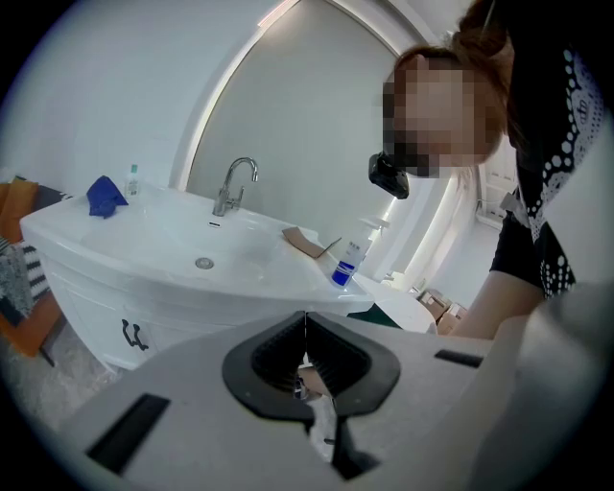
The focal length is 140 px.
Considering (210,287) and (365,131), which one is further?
(365,131)

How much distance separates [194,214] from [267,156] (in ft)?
1.639

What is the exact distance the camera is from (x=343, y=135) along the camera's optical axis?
82.2 cm

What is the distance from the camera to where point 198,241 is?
477mm

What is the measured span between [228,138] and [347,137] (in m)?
0.747

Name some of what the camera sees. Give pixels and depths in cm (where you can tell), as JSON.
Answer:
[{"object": "faucet", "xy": [222, 201], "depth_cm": 52.9}, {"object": "blue cloth", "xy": [103, 196]}, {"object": "blue-labelled bottle", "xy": [351, 262], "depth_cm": 42.2}, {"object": "sink", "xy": [192, 240], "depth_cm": 46.2}]

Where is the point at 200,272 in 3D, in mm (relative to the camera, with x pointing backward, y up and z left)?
(-427, -99, 349)

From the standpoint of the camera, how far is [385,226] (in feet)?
1.258

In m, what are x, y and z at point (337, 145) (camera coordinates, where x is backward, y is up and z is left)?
(-0.840, 0.653, -0.219)

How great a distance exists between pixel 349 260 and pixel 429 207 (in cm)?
195.0

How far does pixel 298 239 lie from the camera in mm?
683

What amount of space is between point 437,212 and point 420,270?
91.0 cm

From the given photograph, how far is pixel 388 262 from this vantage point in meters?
1.343

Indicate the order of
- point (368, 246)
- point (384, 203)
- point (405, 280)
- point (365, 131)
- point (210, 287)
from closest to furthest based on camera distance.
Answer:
point (210, 287) → point (368, 246) → point (365, 131) → point (384, 203) → point (405, 280)

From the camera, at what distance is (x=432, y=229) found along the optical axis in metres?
1.727

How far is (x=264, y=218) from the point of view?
67.7cm

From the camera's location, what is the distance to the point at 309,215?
1.001 meters

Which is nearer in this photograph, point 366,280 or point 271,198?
point 271,198
